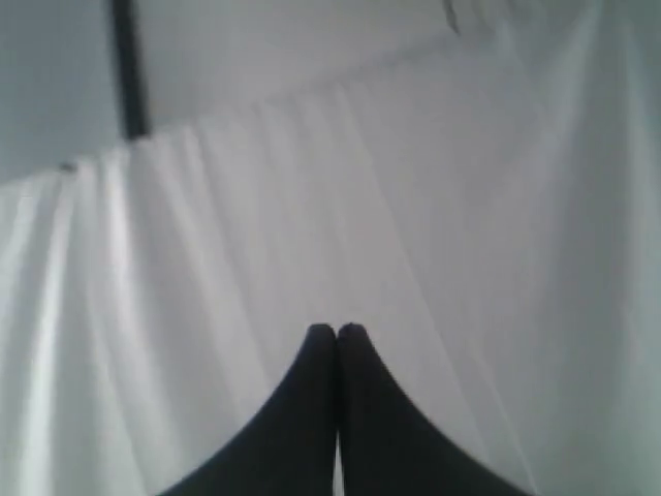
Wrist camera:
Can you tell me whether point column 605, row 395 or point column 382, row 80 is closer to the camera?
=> point column 605, row 395
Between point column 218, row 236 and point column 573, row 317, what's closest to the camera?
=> point column 573, row 317
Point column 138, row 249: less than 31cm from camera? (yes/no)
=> No
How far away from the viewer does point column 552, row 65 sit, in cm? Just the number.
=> 65.3
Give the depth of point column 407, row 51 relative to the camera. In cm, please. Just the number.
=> 69.6
